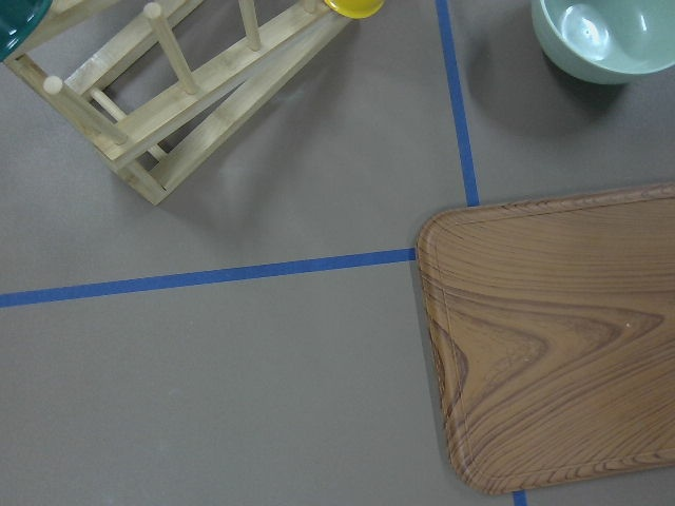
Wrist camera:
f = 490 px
| the surface at (593, 242) distance from viewpoint | 385 mm |
| the surface at (631, 158) distance from viewpoint | 409 mm |
| the surface at (632, 279) distance from viewpoint | 383 mm |
| the surface at (17, 472) distance from viewpoint | 357 mm |
| the surface at (128, 106) distance from viewpoint | 402 mm |
